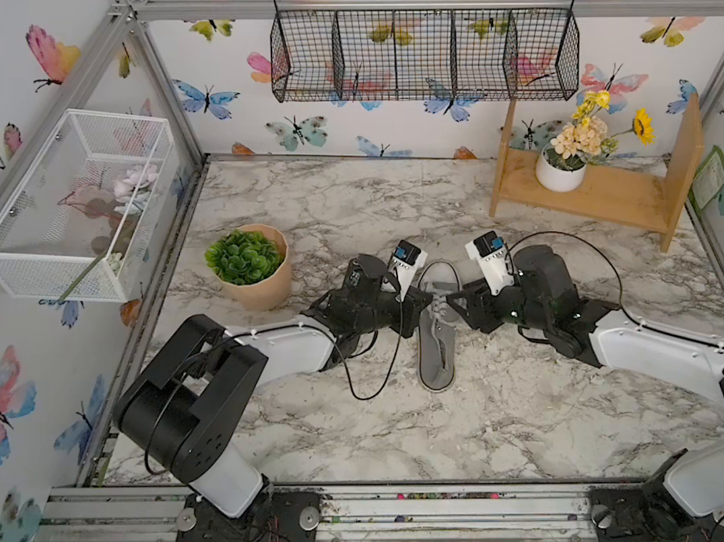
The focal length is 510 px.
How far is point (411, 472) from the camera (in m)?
0.802
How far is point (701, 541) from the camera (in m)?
0.730
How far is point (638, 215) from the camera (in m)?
1.039
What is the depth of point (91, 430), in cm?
88.1
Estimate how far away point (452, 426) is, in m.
0.845
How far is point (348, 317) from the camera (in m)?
0.727
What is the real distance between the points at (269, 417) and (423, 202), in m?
0.540
